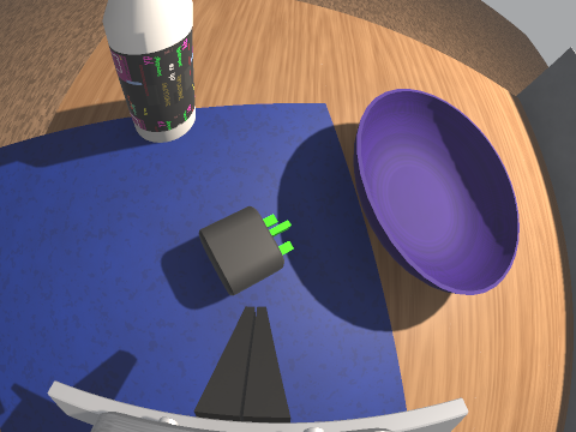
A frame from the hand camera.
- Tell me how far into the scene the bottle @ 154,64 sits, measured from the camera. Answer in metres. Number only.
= 0.136
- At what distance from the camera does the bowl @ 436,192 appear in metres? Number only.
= 0.254
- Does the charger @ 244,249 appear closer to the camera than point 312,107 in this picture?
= yes
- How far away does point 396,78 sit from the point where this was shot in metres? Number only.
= 0.310
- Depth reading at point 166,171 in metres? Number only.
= 0.203
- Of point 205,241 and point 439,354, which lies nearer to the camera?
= point 205,241
